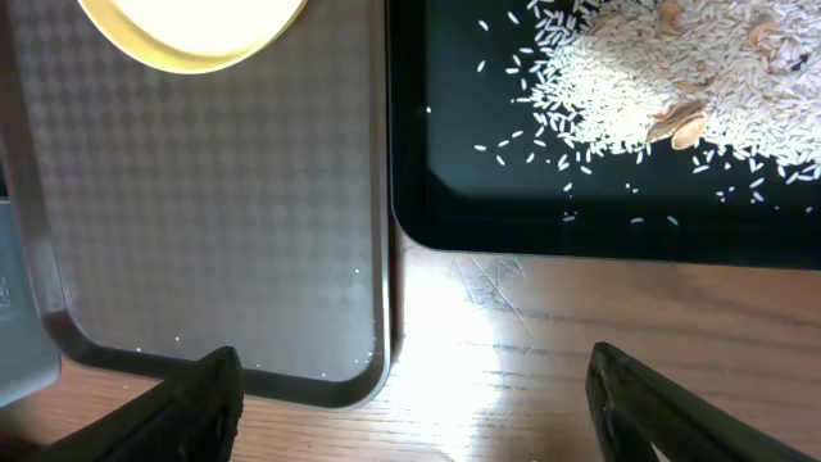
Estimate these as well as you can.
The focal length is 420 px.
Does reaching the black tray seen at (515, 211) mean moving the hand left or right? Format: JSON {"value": "right"}
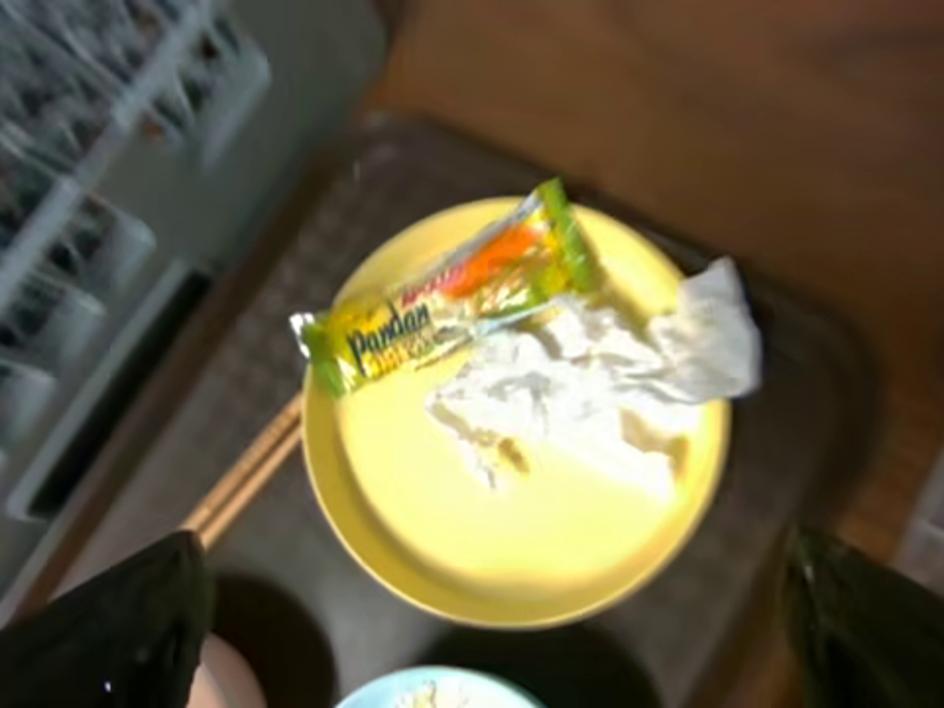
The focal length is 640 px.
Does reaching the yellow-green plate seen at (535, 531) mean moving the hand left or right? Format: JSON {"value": "right"}
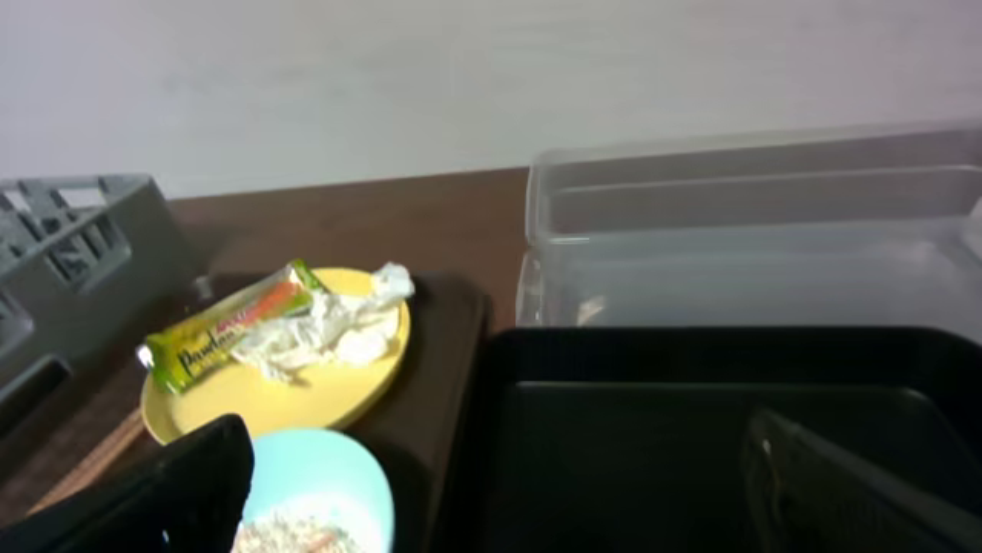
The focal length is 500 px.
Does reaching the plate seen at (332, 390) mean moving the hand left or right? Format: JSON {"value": "left"}
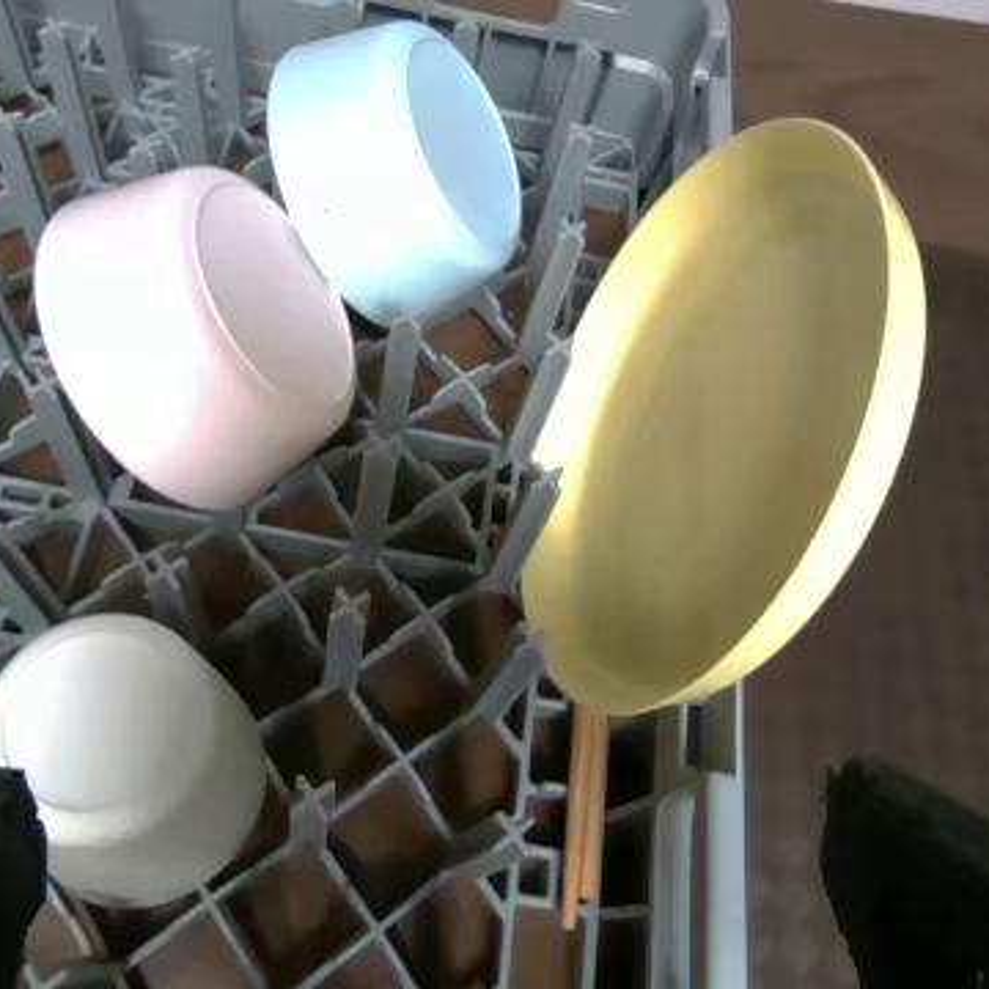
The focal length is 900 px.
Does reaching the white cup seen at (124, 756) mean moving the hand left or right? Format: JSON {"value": "left"}
